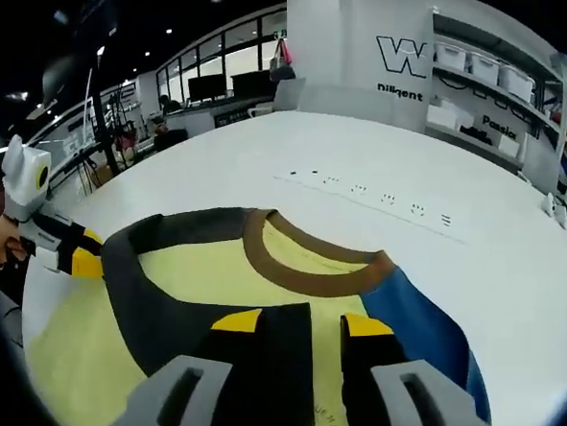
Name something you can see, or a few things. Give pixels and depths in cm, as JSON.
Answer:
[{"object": "dark folded sleeve", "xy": [291, 363], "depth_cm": 9.6}, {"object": "brown collar", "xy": [306, 270], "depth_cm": 15.6}]

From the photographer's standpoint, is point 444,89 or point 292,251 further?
point 444,89

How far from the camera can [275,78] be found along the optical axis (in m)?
2.055

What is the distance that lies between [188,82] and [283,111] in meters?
2.078

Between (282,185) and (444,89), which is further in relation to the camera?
(444,89)

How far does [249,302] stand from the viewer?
0.443 feet

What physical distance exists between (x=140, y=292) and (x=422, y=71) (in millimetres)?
2631

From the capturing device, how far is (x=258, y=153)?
15.70 inches

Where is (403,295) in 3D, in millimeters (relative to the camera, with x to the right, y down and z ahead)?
(90, 62, 124)

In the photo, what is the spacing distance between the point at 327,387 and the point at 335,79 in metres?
2.492

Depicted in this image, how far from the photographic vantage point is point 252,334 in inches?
3.08

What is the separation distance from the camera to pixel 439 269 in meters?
0.143

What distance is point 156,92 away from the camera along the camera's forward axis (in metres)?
4.375

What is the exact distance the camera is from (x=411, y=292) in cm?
12.5

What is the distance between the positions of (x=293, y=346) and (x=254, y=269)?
0.237ft

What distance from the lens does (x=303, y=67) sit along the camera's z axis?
1.958 m

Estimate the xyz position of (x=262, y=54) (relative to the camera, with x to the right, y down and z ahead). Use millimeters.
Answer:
(-434, -2822, 2765)

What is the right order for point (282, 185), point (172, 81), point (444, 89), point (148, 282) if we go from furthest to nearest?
point (172, 81) > point (444, 89) > point (282, 185) > point (148, 282)
